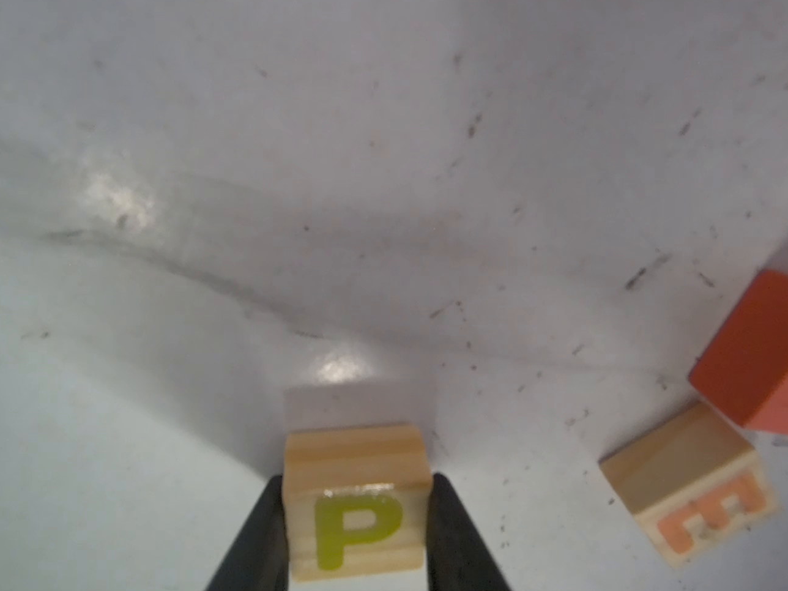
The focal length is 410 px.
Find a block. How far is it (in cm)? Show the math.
Location: (356, 486)
Edges: (284, 507), (428, 496)
Size in pixels = √((428 - 284)² + (507 - 496)²) = 144 px
Physical size ≈ 3.0 cm
Depth = focal length × physical size / size in pixels = 410 × 3.0 / 144 = 8.5 cm
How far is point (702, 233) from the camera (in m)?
0.082
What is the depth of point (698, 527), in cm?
10.1
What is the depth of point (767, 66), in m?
0.069
